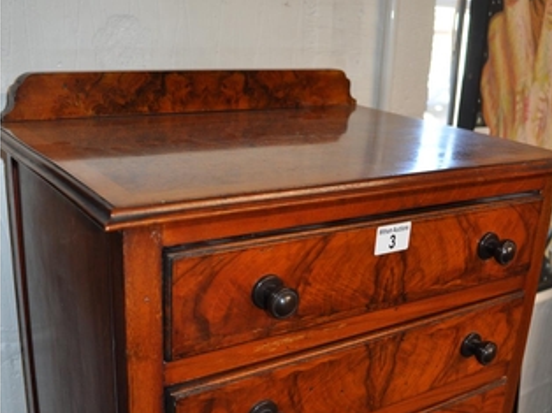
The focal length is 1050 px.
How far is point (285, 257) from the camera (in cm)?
110.9
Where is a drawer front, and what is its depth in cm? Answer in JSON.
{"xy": [338, 271], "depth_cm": 115.7}
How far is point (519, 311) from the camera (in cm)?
139.5
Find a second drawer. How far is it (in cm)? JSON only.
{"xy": [336, 387], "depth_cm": 121.9}
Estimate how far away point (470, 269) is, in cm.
129.1
